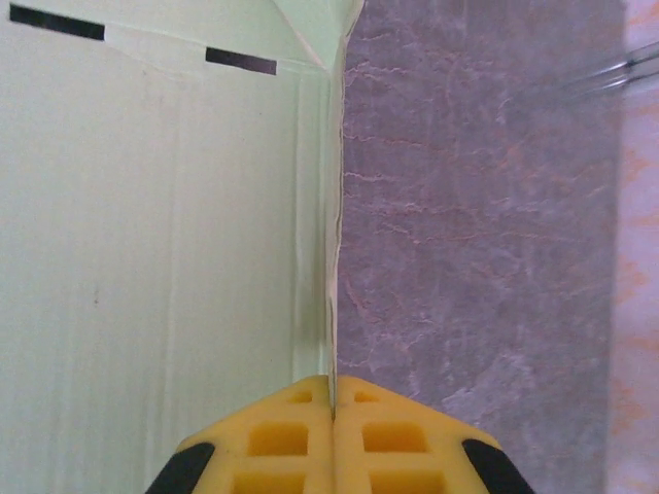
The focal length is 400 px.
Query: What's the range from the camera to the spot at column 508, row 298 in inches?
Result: 9.9 inches
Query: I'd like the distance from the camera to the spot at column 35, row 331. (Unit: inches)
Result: 3.9 inches
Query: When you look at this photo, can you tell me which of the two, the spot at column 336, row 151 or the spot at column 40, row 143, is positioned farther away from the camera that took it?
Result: the spot at column 336, row 151
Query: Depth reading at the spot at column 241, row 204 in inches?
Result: 5.1 inches
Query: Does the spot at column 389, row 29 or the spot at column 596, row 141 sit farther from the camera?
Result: the spot at column 596, row 141
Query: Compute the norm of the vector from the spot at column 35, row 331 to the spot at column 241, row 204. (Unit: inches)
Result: 2.5 inches
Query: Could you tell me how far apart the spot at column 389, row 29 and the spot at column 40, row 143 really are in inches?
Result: 6.2 inches
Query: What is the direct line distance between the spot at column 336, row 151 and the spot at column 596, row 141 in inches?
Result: 12.6 inches
